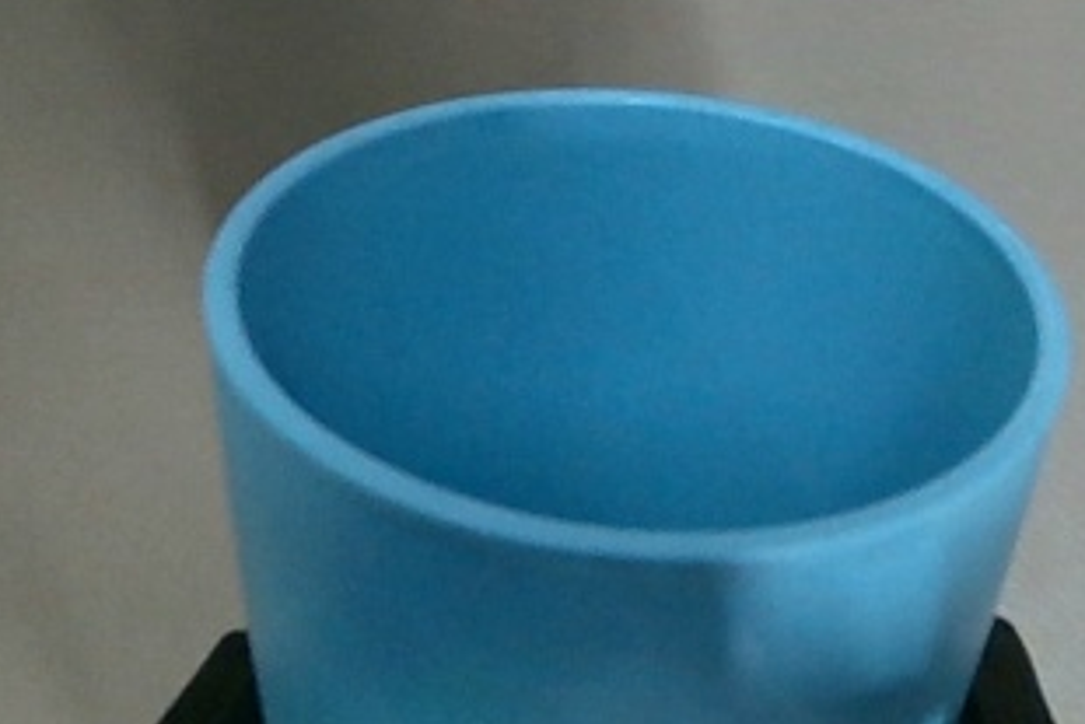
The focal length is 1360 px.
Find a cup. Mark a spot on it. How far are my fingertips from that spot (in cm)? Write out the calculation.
Where the fingertips would meet: pixel (619, 669), depth ≈ 16.4 cm
Cup: pixel (635, 407), depth ≈ 17.9 cm
Ahead = object depth − fingertip depth = 17.9 − 16.4 = 1.5 cm
Right of the fingertips ≈ 0.1 cm
Down from the fingertips ≈ -2.9 cm
Total distance = √(ahead² + right² + down²) = √(1.5² + 0.1² + (-2.9)²) = 3.3 cm
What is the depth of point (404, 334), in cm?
16.2
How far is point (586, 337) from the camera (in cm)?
17.5
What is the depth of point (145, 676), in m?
0.245
